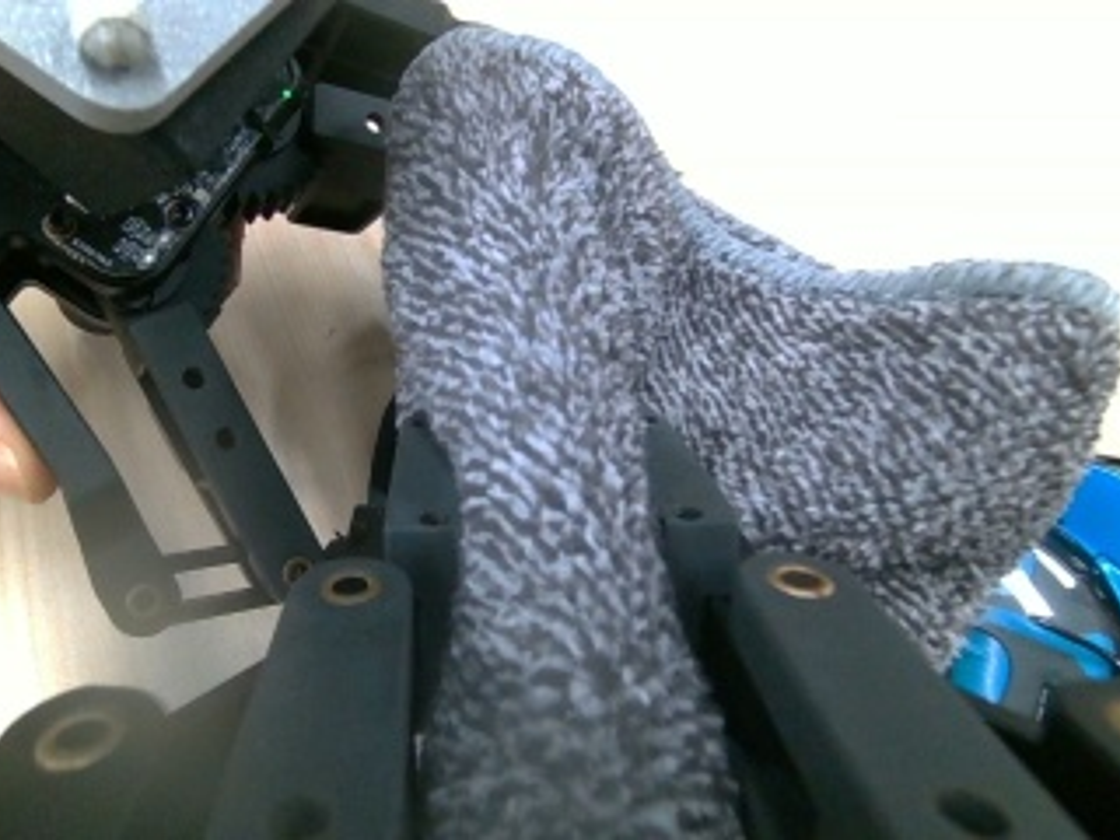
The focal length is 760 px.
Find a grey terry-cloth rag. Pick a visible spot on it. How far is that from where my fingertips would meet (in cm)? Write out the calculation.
Where the fingertips would meet: at (521, 463), depth ≈ 11.2 cm
Grey terry-cloth rag: at (880, 397), depth ≈ 8.9 cm
Ahead = object depth - fingertip depth = 8.9 - 11.2 = -2.3 cm
Right of the fingertips ≈ 4.1 cm
Down from the fingertips ≈ -0.9 cm
Straight-line distance = sqrt(ahead^2 + right^2 + down^2) = sqrt((-2.3)^2 + 4.1^2 + (-0.9)^2) = 4.8 cm
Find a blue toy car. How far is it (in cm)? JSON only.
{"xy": [1093, 617], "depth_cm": 11.3}
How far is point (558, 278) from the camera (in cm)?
8.6
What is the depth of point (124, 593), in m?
0.11
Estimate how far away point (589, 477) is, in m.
0.07
